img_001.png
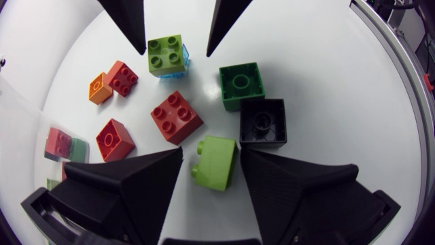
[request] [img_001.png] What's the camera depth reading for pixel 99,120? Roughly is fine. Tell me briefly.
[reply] The distance from the camera to pixel 99,120 is 17 cm.
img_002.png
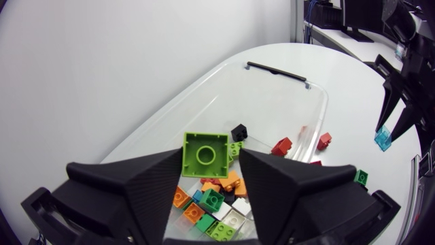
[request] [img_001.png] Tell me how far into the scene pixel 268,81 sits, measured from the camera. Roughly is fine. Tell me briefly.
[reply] Pixel 268,81 sits 13 cm from the camera.
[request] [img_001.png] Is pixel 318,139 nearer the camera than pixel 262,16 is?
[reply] Yes
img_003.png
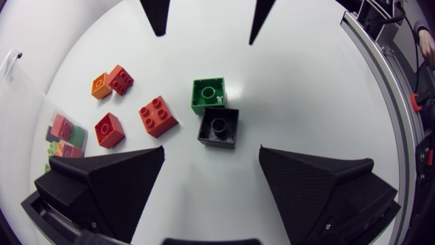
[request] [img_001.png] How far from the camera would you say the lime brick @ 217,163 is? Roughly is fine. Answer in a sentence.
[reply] The distance from the camera to the lime brick @ 217,163 comes out to 9 cm.
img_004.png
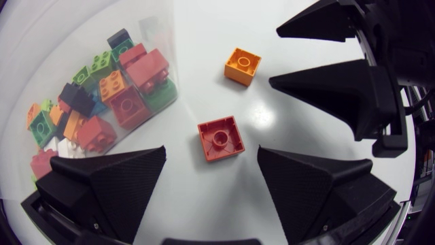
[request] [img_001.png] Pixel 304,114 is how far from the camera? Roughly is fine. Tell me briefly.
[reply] Looking through the camera, pixel 304,114 is about 11 cm away.
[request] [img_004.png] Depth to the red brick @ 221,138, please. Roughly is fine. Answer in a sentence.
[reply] From the look of it, the red brick @ 221,138 is 13 cm from the camera.
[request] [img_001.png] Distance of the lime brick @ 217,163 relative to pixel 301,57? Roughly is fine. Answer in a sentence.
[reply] Going straight from pixel 301,57 to the lime brick @ 217,163 covers 14 cm.
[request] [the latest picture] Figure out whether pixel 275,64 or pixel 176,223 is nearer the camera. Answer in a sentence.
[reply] Pixel 176,223 and pixel 275,64 differ in depth, and the closer of them is pixel 176,223.
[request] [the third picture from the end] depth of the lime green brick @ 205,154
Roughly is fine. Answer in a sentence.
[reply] The distance from the camera to the lime green brick @ 205,154 is 11 cm.
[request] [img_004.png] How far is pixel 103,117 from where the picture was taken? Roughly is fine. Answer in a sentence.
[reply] From the look of it, pixel 103,117 is 10 cm from the camera.
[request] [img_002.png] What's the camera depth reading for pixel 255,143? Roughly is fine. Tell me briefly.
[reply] The distance between the lens and pixel 255,143 is 34 cm.
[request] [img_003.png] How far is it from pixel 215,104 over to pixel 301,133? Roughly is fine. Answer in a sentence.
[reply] Taking depth into account, pixel 215,104 and pixel 301,133 are 9 cm apart.
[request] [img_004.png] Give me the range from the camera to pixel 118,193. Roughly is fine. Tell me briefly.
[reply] Pixel 118,193 sits 5 cm from the camera.
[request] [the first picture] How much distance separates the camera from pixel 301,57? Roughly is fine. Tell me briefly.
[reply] Pixel 301,57 lies at roughly 14 cm from the camera.
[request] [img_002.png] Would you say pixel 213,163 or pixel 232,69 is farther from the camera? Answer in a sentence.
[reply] As for pixel 213,163 and pixel 232,69, the farther away is pixel 232,69.
